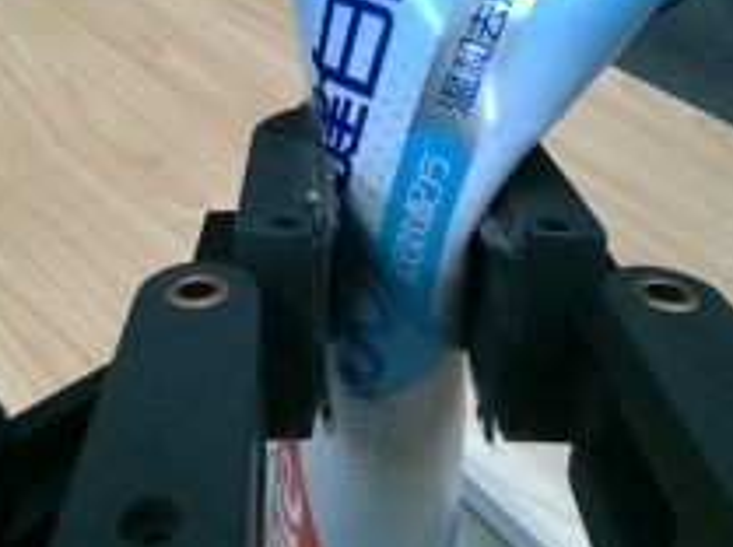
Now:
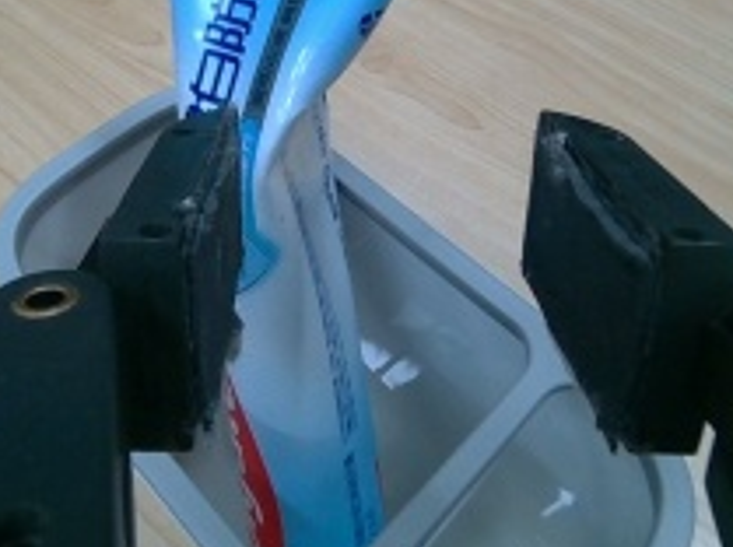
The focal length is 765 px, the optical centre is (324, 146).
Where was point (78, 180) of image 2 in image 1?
hidden
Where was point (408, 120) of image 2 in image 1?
hidden
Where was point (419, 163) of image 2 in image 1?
hidden
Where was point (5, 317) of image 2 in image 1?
on the gripper
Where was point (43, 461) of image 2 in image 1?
on the gripper
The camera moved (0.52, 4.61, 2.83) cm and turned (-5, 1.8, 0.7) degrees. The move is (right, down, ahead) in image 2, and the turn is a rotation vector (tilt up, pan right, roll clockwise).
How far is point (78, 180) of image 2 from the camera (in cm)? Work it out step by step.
Same point in image 1: hidden, so can't triangulate
Depth ~ 18.5 cm
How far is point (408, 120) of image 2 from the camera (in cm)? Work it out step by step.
Same point in image 1: hidden, so can't triangulate
Depth ~ 33.4 cm
